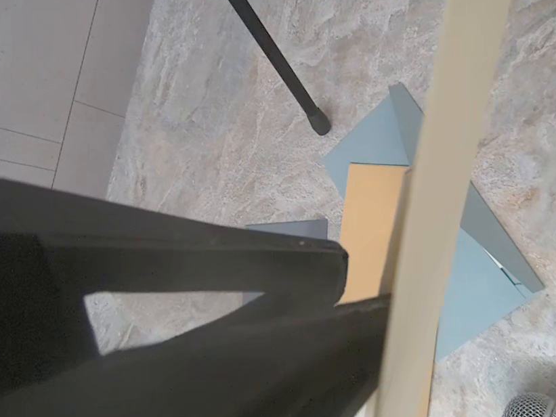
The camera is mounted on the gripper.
How far is point <56, 137> from where the picture was taken?
(A) 313 mm
(B) 477 mm
(C) 728 mm
(C)

Can you tell how far point <552, 177> is from the camera?
(A) 666 mm
(B) 338 mm
(C) 172 mm
(D) 87 mm
(B)

At what distance from the camera does point <343, 137> appear?
(A) 474 mm
(B) 242 mm
(A)

Point <56, 137> and point <552, 177>: distance?
(A) 1167 mm
(B) 217 mm
(C) 666 mm
(D) 380 mm
(C)

Which of point <230, 71> or point <444, 413> is the shorter distance from the camera?
(A) point <230, 71>
(B) point <444, 413>
(B)

How far off is point <343, 137> from point <444, 413>?
(A) 266 mm
(B) 547 mm
(A)

Does point <375, 127> lie beyond 600 mm of the camera?
(A) No
(B) Yes
(A)

Tell me how far into the scene point <55, 161> sits, measured from the camera.
(A) 738 mm
(B) 377 mm
(A)

